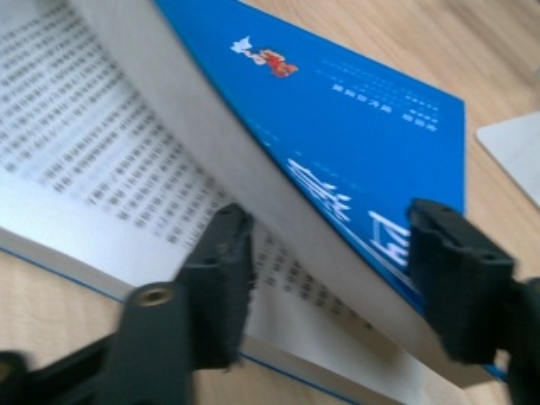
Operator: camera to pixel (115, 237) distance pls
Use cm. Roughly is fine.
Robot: About 13 centimetres from the camera.
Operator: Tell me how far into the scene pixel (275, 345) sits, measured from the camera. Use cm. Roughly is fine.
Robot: Approximately 11 centimetres.
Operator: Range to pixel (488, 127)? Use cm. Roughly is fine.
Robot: 24 centimetres.
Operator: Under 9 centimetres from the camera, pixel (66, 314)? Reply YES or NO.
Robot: NO.
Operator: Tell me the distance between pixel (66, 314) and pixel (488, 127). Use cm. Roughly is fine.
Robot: That's roughly 26 centimetres.
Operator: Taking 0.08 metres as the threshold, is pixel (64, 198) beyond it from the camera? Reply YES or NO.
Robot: YES.
